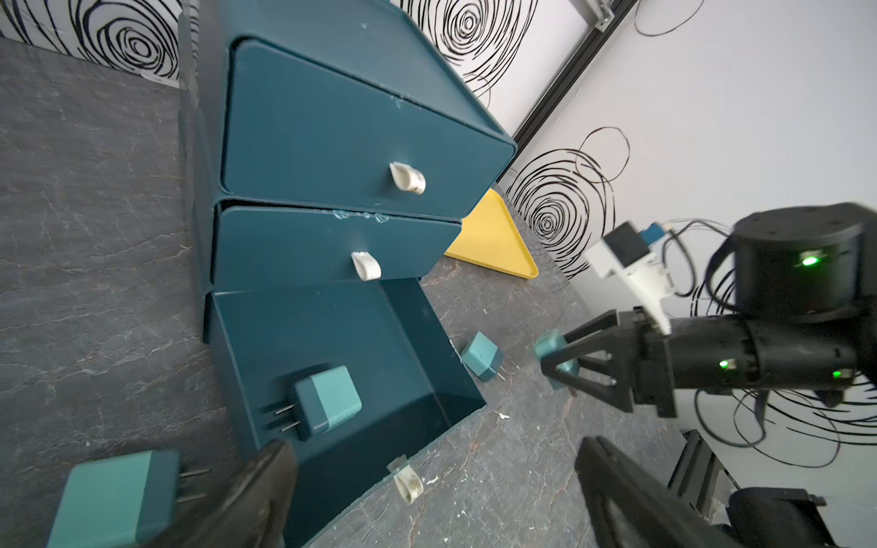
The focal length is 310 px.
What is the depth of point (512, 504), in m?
0.31
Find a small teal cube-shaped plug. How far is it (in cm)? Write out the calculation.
Pixel: (482, 356)
Edge pixels: (468, 344), (497, 370)
Size in the image = √((497 − 468)² + (370 − 344)²) = 39 px
Real size ≈ 4.7 cm
Distance from the camera = focal length × real size / size in the image = 310 × 4.7 / 39 = 37.4 cm
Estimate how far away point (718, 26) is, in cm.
56.1
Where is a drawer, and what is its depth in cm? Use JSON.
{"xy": [278, 246], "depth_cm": 19.2}
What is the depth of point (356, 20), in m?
0.21
